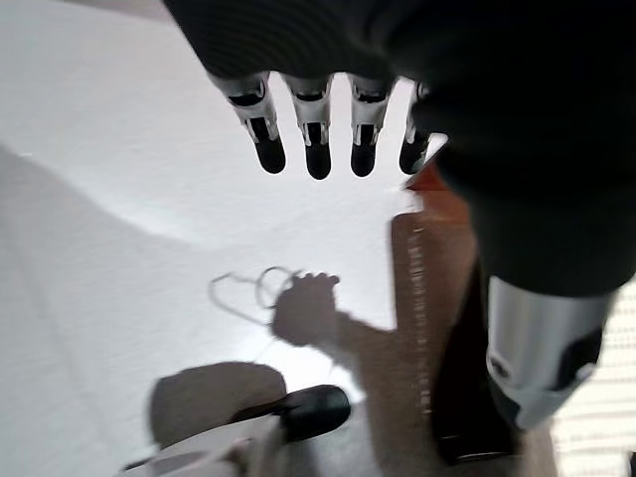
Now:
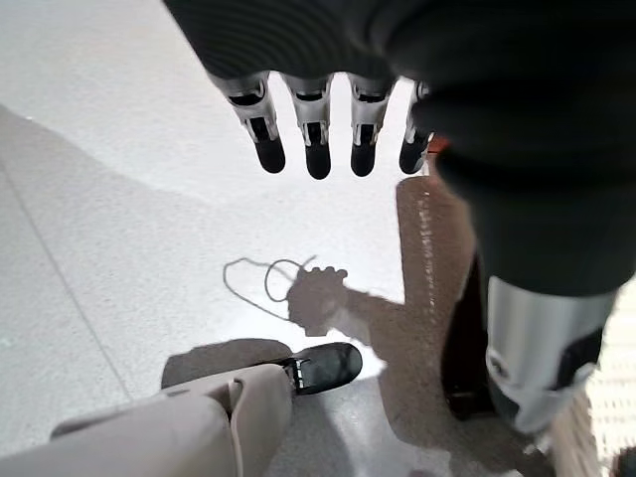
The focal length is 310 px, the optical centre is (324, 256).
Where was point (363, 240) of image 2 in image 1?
[356, 279]
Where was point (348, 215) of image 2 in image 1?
[341, 253]
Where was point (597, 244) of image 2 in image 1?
on the gripper
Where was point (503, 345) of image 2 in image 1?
on the gripper
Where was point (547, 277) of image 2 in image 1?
on the gripper
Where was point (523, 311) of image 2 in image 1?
on the gripper
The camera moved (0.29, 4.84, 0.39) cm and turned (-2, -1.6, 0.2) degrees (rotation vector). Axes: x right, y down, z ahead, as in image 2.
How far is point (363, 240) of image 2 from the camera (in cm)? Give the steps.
Match in image 1: (356, 279)
Lens distortion: small
With the camera's turn undone = (356, 279) rotated by (2, 1.6, -0.2) degrees = (365, 268)
Disparity in y = 268 - 240 = 28 px
Pixels from centre = 268 - 256 = 12 px
Depth = (focal length × move down - pixels from centre × move ahead) / disparity = (310 × 4.84 - 12 × 0.39) / 28 = (1500.4 - 4.68) / 28 = 1495.72 / 28 = 53.4 cm
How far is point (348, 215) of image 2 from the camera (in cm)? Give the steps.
Match in image 1: (341, 253)
Lens distortion: small
With the camera's turn undone = (341, 253) rotated by (2, 1.6, -0.2) degrees = (350, 242)
Disparity in y = 242 - 215 = 27 px
Pixels from centre = 242 - 256 = -14 px
Depth = (focal length × move down - pixels from centre × move ahead) / disparity = (310 × 4.84 - (-14) × 0.39) / 27 = (1500.4 - (-5.46)) / 27 = 1505.86 / 27 = 55.8 cm
